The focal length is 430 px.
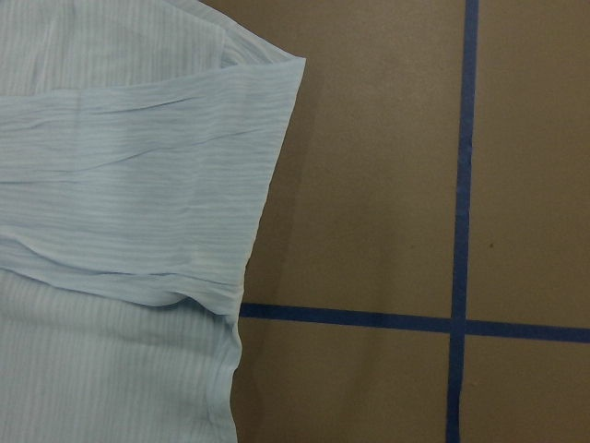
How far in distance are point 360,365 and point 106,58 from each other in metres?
0.285

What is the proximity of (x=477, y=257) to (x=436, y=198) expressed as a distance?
4.9 cm

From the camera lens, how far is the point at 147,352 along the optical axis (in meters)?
0.287

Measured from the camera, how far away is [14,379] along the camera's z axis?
28.3cm

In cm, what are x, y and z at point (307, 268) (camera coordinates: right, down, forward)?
(0.8, 3.3, 29.5)

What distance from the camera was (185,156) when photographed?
11.86 inches

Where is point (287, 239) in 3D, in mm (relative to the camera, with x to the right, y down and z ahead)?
(-6, 13, 297)

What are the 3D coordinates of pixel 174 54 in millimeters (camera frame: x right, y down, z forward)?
(-89, -121, 311)

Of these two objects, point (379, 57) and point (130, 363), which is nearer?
point (130, 363)

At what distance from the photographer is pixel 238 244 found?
0.283 m

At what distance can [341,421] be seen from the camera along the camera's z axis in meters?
0.283

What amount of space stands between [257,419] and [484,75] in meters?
0.290

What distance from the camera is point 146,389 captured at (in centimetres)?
28.4

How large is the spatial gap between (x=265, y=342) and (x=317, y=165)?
0.128 meters

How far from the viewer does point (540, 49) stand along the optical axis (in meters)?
0.313

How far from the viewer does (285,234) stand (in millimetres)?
298

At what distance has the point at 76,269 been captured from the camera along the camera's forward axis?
292 millimetres

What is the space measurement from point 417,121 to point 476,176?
0.057 meters

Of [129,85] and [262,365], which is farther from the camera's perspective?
[129,85]

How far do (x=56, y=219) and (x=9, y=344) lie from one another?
8.9cm

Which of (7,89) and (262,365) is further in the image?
(7,89)
